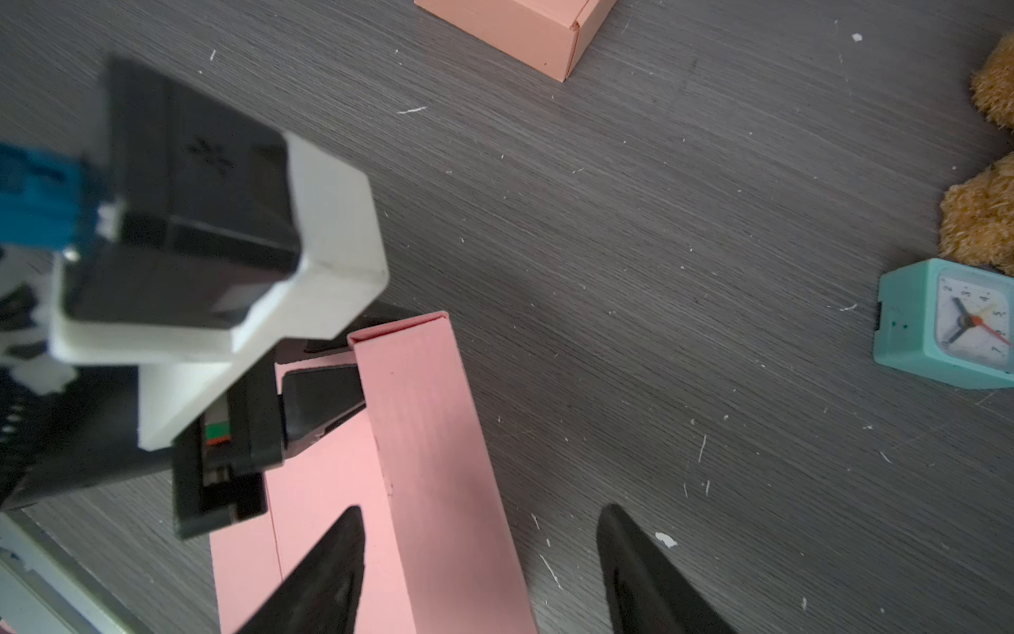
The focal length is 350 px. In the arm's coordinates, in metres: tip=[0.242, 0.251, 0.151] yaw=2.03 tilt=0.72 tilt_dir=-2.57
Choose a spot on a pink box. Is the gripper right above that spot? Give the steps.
Pink box: pixel (403, 463)
Where the gripper would land: (491, 491)
Error right in the picture ≈ -0.031 m
Error up in the picture ≈ 0.010 m
Picture right, in the arm's axes = (cos(yaw), sin(yaw)) = (cos(2.03), sin(2.03)) = (-0.443, 0.896)
Picture up, in the arm's axes = (-sin(yaw), cos(yaw)) = (-0.896, -0.443)
Move = error right · picture right + error up · picture up = -0.031 · (-0.443, 0.896) + 0.010 · (-0.896, -0.443) = (0.005, -0.032) m
Target = tip + move = (0.242, 0.251) + (0.005, -0.032) = (0.247, 0.219) m
Distance to move = √(0.005² + (-0.032)²) = 0.032 m
Lined up (within 0.02 m)? 0.032 ≥ 0.02, so no
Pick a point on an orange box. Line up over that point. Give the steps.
Orange box: pixel (544, 31)
Where the gripper would land: (491, 491)
Error right in the picture ≈ 0.038 m
Error up in the picture ≈ 0.279 m
Picture right, in the arm's axes = (cos(yaw), sin(yaw)) = (cos(2.03), sin(2.03)) = (-0.443, 0.896)
Picture up, in the arm's axes = (-sin(yaw), cos(yaw)) = (-0.896, -0.443)
Move = error right · picture right + error up · picture up = 0.038 · (-0.443, 0.896) + 0.279 · (-0.896, -0.443) = (-0.267, -0.090) m
Target = tip + move = (0.242, 0.251) + (-0.267, -0.090) = (-0.025, 0.161) m
Distance to move = √((-0.267)² + (-0.090)²) = 0.282 m
Lined up to begin with (within 0.02 m)? 0.282 ≥ 0.02, so no
